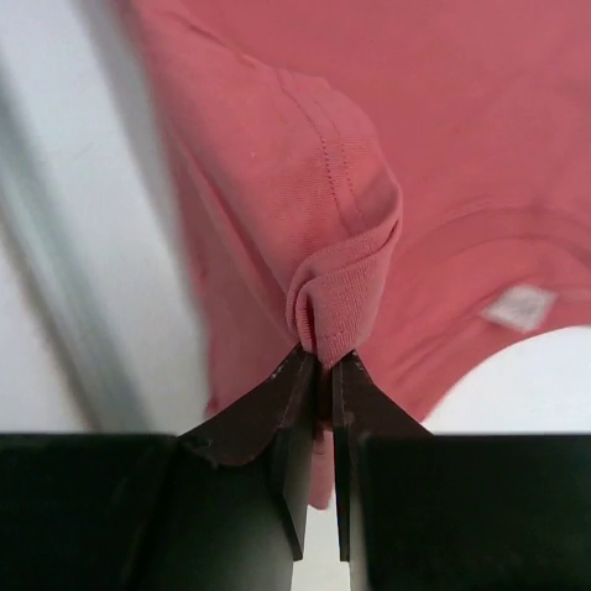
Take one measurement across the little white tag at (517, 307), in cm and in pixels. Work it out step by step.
Real span ≈ 2.8 cm
Endpoints: (510, 328), (525, 286)
Apparent span = √((525 - 510)² + (328 - 286)²) = 45 px
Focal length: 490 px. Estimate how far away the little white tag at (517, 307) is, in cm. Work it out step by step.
Distance = focal length · real span / apparent span = 490 · 2.8 / 45 = 30.5 cm
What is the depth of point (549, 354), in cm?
29.7
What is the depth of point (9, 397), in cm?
26.1
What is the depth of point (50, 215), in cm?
25.7
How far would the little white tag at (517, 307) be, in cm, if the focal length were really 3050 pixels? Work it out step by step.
Distance = focal length · real span / apparent span = 3050 · 2.8 / 45 = 189.8 cm
